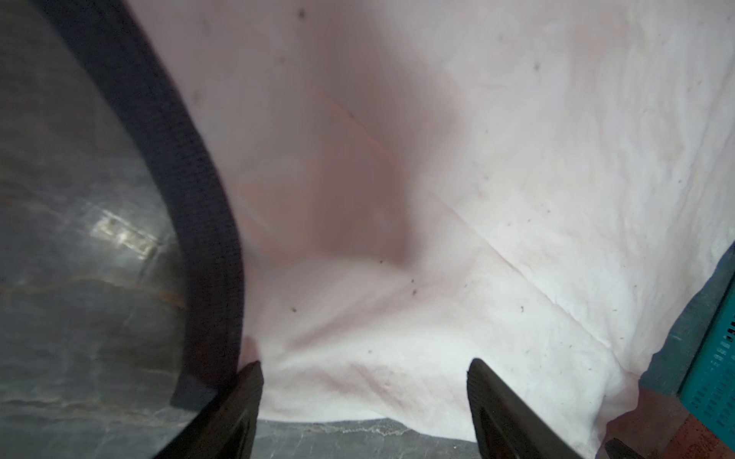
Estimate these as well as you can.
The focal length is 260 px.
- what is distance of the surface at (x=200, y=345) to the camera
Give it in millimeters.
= 94
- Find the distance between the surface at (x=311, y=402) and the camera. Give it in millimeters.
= 125
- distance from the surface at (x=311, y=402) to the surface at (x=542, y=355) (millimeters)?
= 169
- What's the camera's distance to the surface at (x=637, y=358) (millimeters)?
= 285
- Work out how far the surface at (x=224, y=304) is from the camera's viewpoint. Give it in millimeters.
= 94
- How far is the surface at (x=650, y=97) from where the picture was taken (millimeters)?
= 153
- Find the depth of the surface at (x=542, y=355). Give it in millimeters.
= 189
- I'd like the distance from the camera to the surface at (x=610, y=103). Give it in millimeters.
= 139
